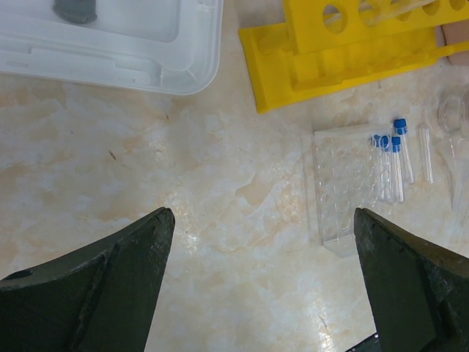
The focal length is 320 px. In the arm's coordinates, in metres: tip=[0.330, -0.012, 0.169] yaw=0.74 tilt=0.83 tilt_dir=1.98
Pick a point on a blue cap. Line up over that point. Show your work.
Blue cap: at (400, 127)
Going straight down, the gripper lands at: (205, 180)
Error right in the image: about 0.230 m
Error up in the image: about 0.054 m
Image right, in the arm's axes = (cos(yaw), sin(yaw)) = (cos(0.74), sin(0.74)) = (0.738, 0.674)
Image up, in the arm's axes = (-sin(yaw), cos(yaw)) = (-0.674, 0.738)
Move = error right * image right + error up * image up = 0.230 * (0.738, 0.674) + 0.054 * (-0.674, 0.738) = (0.133, 0.195) m
Goal = tip + move = (0.330, -0.012) + (0.133, 0.195) = (0.463, 0.183) m
Distance to move = sqrt(0.133^2 + 0.195^2) = 0.236 m
Lined up already (within 0.02 m)? 0.236 >= 0.02, so no
